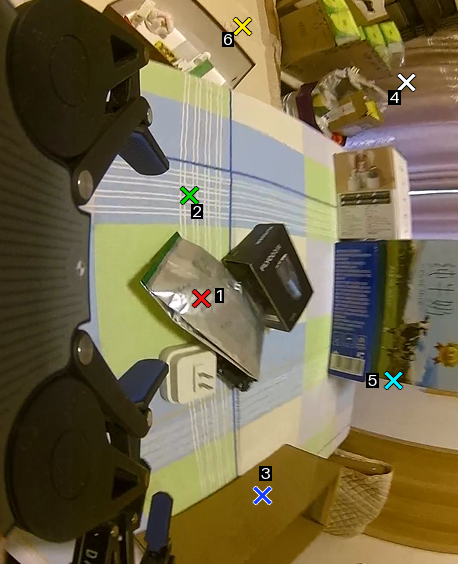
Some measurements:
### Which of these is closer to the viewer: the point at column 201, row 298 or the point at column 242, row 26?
point at column 201, row 298

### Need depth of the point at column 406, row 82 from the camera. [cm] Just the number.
106.6

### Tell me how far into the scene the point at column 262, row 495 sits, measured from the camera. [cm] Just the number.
34.6

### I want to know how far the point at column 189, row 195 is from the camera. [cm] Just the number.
30.4

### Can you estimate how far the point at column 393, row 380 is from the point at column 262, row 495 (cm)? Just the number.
32.3

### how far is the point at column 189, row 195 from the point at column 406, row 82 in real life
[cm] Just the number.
165.6

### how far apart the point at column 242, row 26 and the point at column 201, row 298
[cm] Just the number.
97.6

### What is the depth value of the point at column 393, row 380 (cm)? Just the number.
45.9

